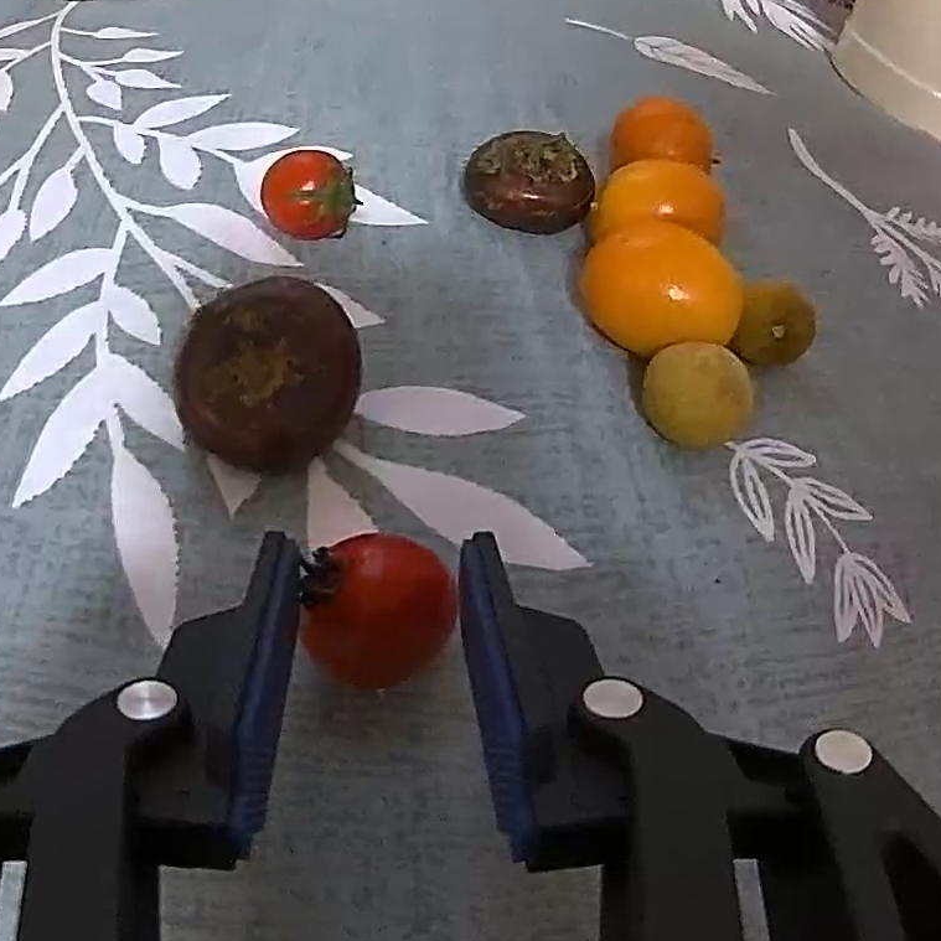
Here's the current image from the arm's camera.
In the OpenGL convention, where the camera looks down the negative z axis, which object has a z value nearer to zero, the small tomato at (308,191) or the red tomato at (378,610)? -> the red tomato
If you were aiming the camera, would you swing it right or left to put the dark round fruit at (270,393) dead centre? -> left
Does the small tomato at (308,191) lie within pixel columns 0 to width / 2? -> yes
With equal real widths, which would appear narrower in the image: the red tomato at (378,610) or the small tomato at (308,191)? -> the small tomato
